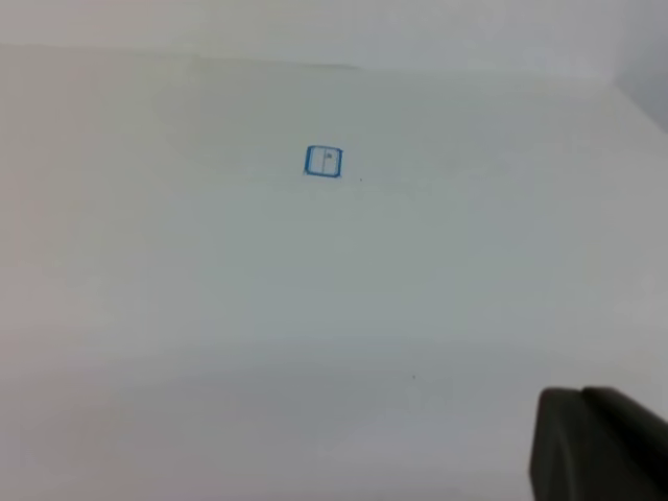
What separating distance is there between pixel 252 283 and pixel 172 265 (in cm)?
4.5

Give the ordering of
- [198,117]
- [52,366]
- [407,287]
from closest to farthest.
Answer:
[52,366] → [407,287] → [198,117]

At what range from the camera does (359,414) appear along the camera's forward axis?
0.30m

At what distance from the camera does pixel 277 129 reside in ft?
1.55

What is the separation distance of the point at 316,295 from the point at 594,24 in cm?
39.9

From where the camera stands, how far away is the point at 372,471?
0.28 meters

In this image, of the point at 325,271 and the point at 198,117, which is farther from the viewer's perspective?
the point at 198,117

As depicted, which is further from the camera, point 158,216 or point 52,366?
point 158,216

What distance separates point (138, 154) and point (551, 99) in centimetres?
37.0

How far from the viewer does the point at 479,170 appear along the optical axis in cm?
47.6

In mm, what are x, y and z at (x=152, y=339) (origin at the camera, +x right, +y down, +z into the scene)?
(-84, 35, 316)

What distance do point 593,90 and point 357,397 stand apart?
0.44m

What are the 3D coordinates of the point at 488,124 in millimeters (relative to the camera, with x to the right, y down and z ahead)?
(137, -119, 527)

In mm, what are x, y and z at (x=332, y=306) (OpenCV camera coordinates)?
(5, 21, 351)

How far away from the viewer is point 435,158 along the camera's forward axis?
479 millimetres

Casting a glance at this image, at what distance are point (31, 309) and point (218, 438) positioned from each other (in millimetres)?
119

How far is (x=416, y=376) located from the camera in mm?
325

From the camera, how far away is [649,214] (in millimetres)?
469

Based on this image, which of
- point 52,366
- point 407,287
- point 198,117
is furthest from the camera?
point 198,117

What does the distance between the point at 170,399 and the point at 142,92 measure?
27.9 centimetres

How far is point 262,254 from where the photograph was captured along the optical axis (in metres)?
0.37

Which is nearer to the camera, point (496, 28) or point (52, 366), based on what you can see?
point (52, 366)

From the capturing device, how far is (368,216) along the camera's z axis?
41.5cm
